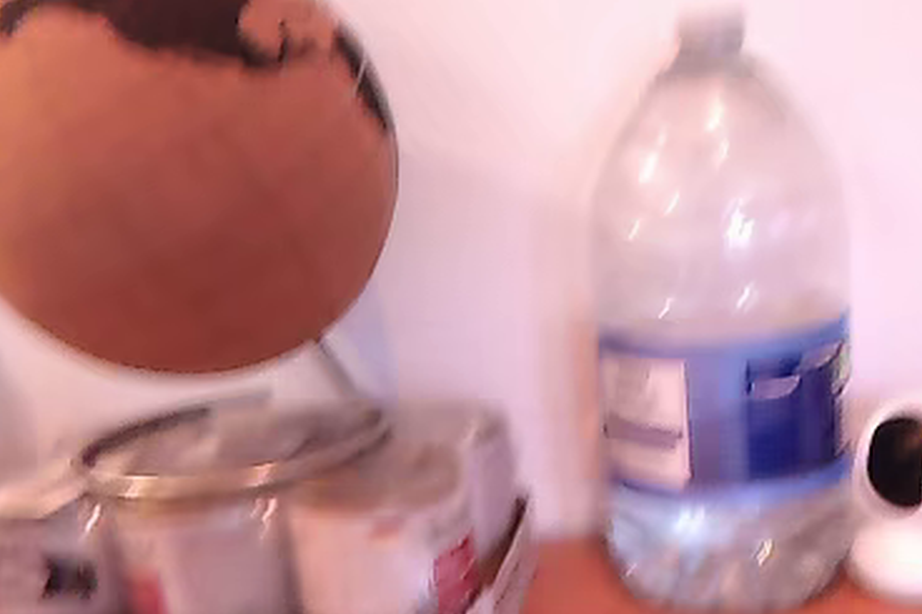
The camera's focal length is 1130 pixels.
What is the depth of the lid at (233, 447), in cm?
65.7
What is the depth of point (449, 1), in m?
0.686
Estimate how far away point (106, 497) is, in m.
0.634
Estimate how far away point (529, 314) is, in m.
0.751
